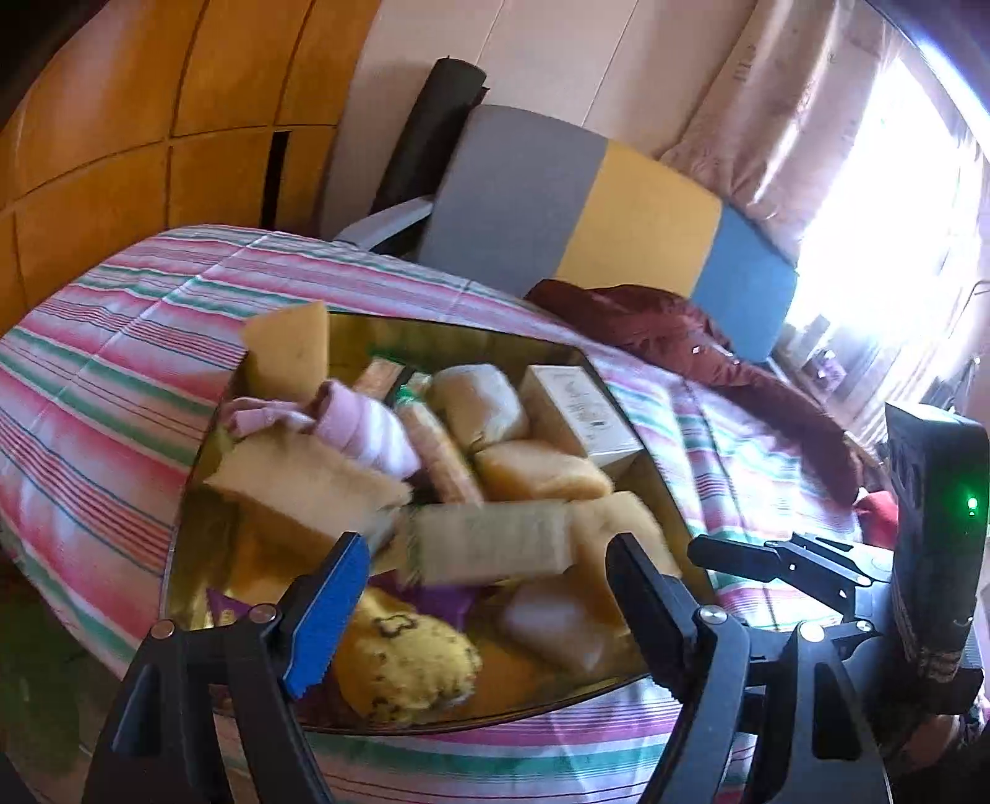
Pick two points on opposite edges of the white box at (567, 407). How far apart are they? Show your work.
Actual size ~ 10.3 cm
Endpoints: (519, 384), (640, 443)
Size in the image = sqrt((640 - 519)**2 + (443 - 384)**2) = 135 px
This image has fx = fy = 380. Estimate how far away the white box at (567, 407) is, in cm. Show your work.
Distance = focal length * actual size / size in the image = 380 * 10.3 / 135 = 29.0 cm
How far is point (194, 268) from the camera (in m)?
0.351
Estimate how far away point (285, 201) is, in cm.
87.7
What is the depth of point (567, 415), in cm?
26.1
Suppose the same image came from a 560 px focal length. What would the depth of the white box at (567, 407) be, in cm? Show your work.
Distance = focal length * actual size / size in the image = 560 * 10.3 / 135 = 42.7 cm
